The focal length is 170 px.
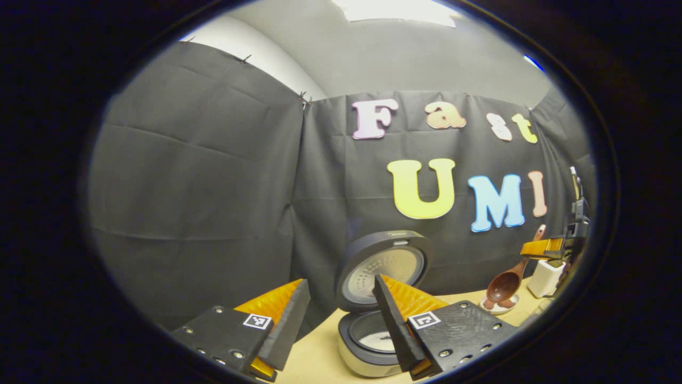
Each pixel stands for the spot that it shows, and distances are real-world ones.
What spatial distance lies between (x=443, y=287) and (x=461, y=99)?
1.435 m

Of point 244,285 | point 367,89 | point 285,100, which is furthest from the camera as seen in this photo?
point 367,89

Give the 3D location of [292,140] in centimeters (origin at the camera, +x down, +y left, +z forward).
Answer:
(-41.0, 32.9, 107.3)

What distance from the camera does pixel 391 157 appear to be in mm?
930

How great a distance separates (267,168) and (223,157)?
0.928ft

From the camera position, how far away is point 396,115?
0.999 metres

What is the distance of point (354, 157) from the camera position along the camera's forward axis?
1001 millimetres

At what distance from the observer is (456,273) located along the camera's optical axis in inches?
26.14

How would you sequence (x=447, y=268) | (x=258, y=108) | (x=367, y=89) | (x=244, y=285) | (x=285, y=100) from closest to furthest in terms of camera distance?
(x=244, y=285) → (x=447, y=268) → (x=258, y=108) → (x=285, y=100) → (x=367, y=89)

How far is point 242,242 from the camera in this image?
668 millimetres

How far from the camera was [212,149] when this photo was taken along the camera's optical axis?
568 mm

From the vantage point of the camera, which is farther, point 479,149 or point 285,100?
point 285,100

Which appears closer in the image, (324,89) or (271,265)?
(271,265)

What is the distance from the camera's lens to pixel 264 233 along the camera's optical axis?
0.795 metres

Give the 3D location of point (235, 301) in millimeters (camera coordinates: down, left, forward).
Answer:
(577, 493, 528)

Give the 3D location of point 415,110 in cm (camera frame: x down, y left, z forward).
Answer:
(-64.4, -51.9, 96.2)

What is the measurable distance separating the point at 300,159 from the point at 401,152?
0.647 meters

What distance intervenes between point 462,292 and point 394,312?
0.996 m

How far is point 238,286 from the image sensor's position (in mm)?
578

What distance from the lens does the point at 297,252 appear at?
0.938 meters

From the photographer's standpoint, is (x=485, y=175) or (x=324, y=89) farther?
(x=324, y=89)

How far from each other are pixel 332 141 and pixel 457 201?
86.8 centimetres

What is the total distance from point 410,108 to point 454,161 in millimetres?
534
